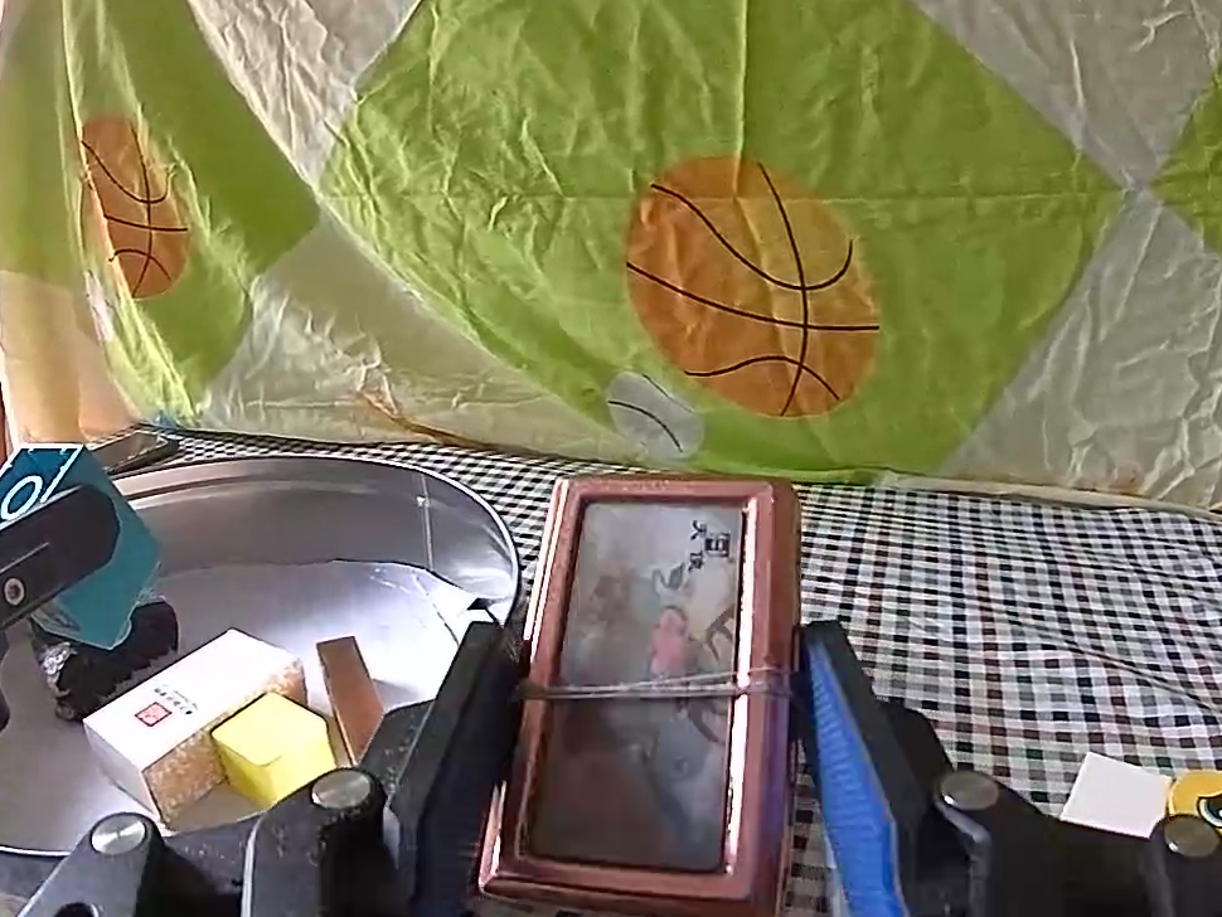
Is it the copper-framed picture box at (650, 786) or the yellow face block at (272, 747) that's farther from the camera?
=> The yellow face block
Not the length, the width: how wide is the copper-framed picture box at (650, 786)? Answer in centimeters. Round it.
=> 4 centimeters
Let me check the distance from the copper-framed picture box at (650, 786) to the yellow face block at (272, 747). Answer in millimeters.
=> 163 millimeters
